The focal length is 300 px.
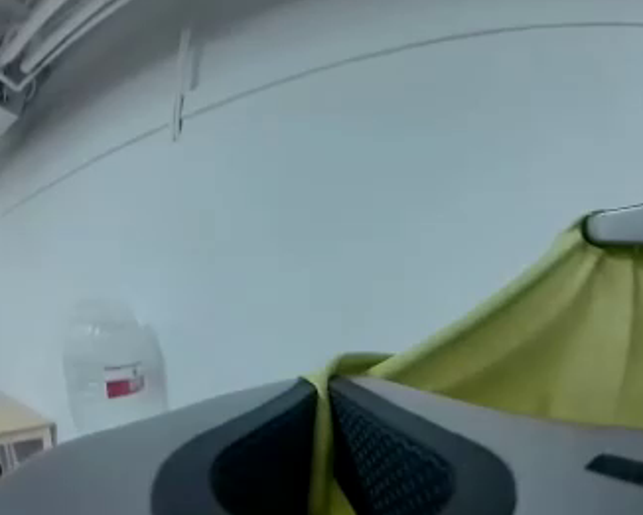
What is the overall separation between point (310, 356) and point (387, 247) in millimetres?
373

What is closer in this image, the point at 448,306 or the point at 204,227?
the point at 448,306

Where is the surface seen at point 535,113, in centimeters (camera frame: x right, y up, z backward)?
(64.8, 42.3, -72.5)

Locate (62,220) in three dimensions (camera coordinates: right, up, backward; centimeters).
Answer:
(-146.4, 19.1, -134.7)

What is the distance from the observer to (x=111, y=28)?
166.5cm

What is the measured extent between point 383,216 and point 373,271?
15.9 centimetres

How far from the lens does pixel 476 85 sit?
793 mm

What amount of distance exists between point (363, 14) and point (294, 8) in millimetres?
350

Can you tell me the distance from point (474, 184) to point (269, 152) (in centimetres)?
66.4

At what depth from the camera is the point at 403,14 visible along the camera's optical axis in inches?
35.86

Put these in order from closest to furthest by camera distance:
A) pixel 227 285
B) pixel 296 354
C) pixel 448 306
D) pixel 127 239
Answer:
1. pixel 448 306
2. pixel 296 354
3. pixel 227 285
4. pixel 127 239

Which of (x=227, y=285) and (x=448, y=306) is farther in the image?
(x=227, y=285)

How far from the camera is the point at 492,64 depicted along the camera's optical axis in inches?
30.89

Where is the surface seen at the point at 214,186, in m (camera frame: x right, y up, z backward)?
(-0.393, 0.258, -1.027)

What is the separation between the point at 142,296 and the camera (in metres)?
1.049

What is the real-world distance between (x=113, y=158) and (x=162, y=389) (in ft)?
3.714

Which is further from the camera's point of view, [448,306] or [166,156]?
[166,156]

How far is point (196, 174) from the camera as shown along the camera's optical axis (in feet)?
3.490

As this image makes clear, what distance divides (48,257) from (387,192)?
6.025 ft

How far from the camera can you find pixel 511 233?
0.710 metres

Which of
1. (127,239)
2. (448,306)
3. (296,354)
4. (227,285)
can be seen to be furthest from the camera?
(127,239)

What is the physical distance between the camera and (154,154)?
1165 mm

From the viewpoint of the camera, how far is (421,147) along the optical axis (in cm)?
82.1
